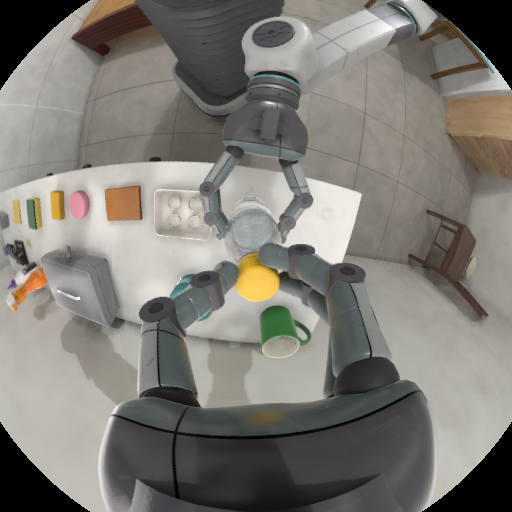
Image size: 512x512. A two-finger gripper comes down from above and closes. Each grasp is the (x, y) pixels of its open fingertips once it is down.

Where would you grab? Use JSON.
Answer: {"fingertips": [[122, 181], [125, 224]]}

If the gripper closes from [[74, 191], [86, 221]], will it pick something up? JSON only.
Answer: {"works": true}

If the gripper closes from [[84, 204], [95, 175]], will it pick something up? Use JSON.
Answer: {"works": false, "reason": "finger_hits_object"}

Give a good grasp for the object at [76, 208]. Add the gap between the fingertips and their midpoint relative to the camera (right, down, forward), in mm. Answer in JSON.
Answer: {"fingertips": [[79, 186], [85, 220]], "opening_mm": 84, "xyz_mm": [-401, -120, 275]}

